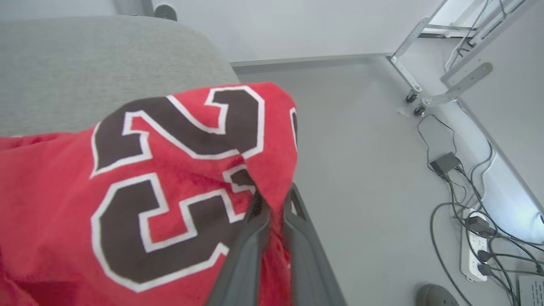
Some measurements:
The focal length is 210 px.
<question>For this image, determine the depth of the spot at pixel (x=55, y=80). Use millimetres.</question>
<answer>202 mm, roughly.</answer>
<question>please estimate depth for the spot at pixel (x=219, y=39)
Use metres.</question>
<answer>That's 0.542 m.</answer>
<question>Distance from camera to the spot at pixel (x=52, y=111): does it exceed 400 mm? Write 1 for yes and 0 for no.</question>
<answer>0</answer>
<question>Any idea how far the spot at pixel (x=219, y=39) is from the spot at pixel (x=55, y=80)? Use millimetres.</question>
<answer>Somewhere around 415 mm.</answer>
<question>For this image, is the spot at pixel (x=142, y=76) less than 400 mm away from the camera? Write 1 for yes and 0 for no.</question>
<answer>1</answer>
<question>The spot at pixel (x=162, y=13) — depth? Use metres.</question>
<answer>Maybe 0.423 m.</answer>
